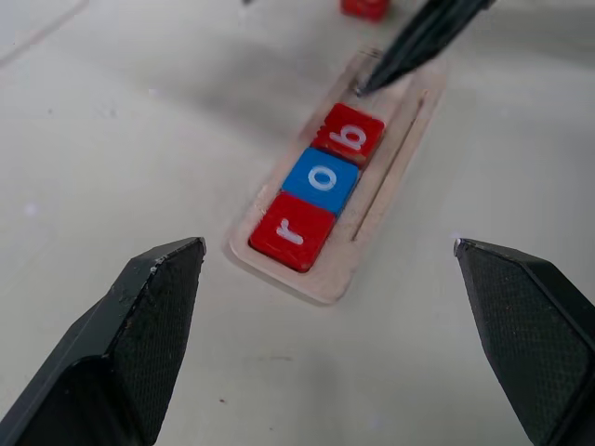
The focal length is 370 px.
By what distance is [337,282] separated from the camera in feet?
0.540

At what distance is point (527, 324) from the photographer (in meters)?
0.071

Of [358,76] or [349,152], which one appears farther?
[358,76]

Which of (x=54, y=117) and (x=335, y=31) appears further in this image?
(x=335, y=31)

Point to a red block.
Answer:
[363, 8]

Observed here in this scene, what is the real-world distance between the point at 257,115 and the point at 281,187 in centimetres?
5.2

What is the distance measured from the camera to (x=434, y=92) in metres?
0.218

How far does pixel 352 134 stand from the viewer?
0.625 ft

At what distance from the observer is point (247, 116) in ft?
0.682

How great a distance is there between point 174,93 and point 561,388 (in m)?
0.220

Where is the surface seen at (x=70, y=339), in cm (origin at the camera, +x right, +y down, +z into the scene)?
(-3.8, 1.9, 6.0)

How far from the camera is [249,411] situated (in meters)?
0.143

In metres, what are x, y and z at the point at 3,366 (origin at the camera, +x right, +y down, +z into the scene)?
(-0.122, 0.059, 0.149)

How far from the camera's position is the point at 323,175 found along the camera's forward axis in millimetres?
179

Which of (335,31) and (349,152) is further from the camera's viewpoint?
(335,31)

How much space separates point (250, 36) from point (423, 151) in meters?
0.134

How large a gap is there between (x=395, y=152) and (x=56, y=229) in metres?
0.176

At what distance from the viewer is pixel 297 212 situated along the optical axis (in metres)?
0.170
